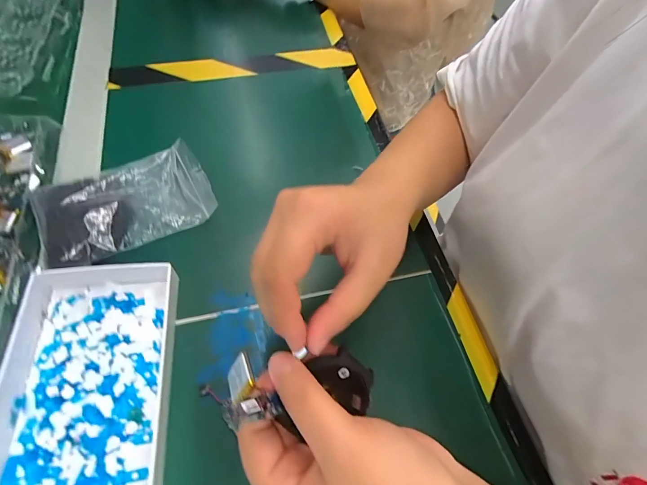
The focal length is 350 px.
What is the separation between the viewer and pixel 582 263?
181 mm

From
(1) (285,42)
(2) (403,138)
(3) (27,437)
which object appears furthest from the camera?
(1) (285,42)

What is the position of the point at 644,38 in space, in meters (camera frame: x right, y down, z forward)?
(0.146, -0.093, 0.160)

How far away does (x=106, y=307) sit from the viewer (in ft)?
0.893

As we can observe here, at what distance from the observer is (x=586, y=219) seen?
0.177 m

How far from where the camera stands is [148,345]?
0.859 feet

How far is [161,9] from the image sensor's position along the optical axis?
55.1cm

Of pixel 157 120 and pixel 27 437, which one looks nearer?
pixel 27 437

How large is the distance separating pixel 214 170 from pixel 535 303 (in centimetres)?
43.5

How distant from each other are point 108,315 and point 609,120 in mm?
338

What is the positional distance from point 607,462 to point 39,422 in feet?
1.070

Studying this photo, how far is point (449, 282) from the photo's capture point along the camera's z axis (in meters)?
0.307

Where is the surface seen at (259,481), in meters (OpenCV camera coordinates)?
(-0.030, 0.113, 0.167)

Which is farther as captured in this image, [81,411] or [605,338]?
[81,411]

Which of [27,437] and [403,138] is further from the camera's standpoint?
[403,138]

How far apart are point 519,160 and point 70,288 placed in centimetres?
33.4

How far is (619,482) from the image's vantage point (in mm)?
159

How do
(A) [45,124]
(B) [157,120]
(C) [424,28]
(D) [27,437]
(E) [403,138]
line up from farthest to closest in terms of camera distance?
(C) [424,28] > (B) [157,120] > (A) [45,124] > (E) [403,138] > (D) [27,437]

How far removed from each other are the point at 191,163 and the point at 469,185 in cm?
25.6

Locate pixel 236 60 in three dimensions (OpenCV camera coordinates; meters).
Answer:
(-0.149, -0.311, 0.603)

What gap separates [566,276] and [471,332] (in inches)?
4.32

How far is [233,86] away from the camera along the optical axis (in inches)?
17.02

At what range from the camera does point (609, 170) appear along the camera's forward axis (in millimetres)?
168
